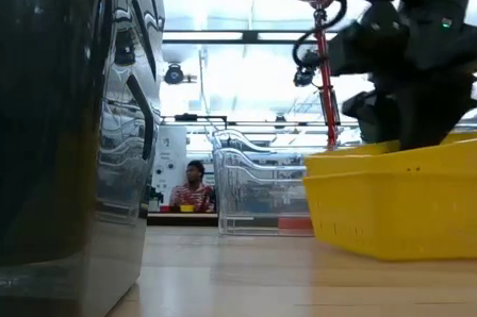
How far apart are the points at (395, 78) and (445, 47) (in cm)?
9.6
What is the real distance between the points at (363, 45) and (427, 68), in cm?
5.6
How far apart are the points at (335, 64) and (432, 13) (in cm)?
8.8
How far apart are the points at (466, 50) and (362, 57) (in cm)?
8.0
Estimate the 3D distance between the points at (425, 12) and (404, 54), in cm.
4.7
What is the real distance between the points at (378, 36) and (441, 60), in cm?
5.4
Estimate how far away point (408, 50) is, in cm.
29.2
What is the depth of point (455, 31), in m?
0.298
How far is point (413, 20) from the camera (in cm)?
30.0
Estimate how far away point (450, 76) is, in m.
0.268
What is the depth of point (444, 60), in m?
0.237
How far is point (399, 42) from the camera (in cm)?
29.3
